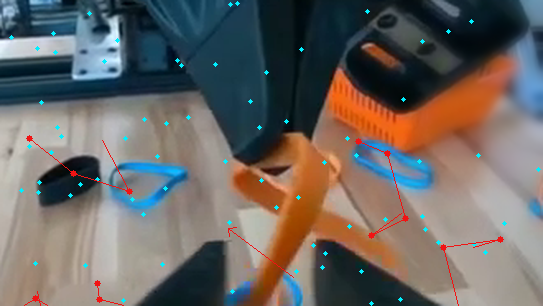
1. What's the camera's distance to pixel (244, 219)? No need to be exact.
around 388 mm
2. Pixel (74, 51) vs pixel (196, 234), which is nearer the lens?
pixel (196, 234)
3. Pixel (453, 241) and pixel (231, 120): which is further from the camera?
pixel (453, 241)
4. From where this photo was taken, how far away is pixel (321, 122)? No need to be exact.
around 511 mm
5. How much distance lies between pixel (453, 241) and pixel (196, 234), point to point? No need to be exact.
around 179 mm
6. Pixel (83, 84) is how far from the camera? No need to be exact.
around 527 mm
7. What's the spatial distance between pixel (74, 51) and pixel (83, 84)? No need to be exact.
around 65 mm
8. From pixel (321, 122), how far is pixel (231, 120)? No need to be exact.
around 404 mm
